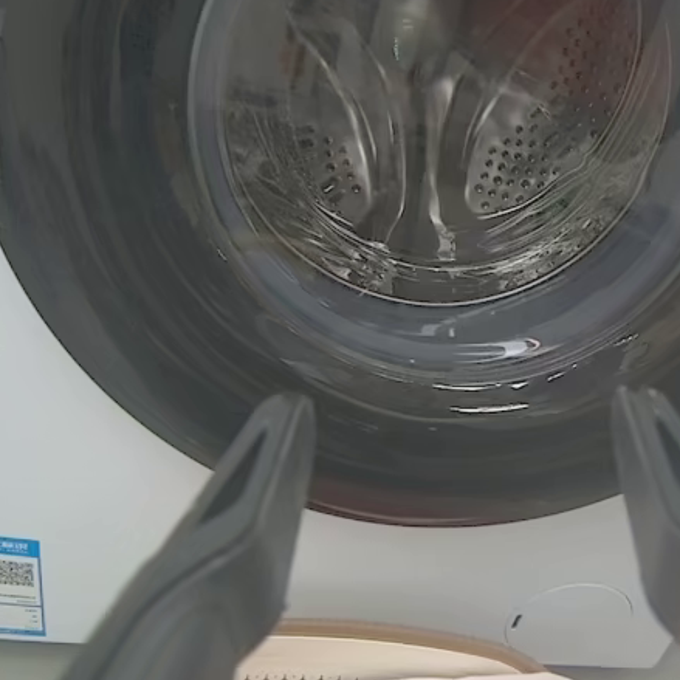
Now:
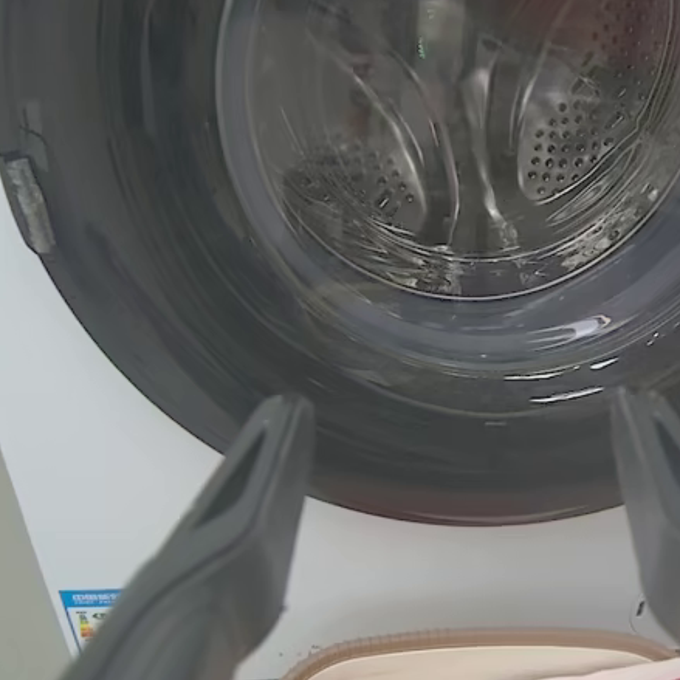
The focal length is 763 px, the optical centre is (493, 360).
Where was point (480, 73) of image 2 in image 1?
[446, 83]
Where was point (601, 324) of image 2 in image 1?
[530, 347]
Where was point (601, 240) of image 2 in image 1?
[538, 266]
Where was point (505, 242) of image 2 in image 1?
[443, 251]
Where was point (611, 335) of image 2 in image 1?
[536, 359]
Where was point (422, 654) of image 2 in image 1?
[300, 640]
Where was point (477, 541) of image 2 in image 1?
[371, 537]
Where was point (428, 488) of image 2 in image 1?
[333, 480]
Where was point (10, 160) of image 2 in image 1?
out of view
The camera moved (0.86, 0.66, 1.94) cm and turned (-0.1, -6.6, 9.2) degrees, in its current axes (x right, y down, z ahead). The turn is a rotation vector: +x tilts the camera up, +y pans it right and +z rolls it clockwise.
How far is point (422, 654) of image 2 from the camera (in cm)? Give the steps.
Match in image 1: (300, 640)
Lens distortion: small
With the camera's turn undone = (300, 640) rotated by (0.1, 6.6, -9.2) degrees = (437, 653)
Disparity in x = 437 − 422 = 15 px
Pixels from centre = 437 − 493 = -56 px
Depth = (focal length × move right − pixels from centre × move ahead) / disparity = (763 × 0.86 − (-56) × 1.94) / 15 = (656.18 − (-108.64)) / 15 = 764.82 / 15 = 51.0 cm
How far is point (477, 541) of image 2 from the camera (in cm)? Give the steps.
Match in image 1: (371, 537)
Lens distortion: small
With the camera's turn undone = (371, 537) rotated by (0.1, 6.6, -9.2) degrees = (489, 544)
Disparity in x = 489 − 477 = 12 px
Pixels from centre = 489 − 493 = -4 px
Depth = (focal length × move right − pixels from centre × move ahead) / disparity = (763 × 0.86 − (-4) × 1.94) / 12 = (656.18 − (-7.76)) / 12 = 663.94 / 12 = 55.3 cm
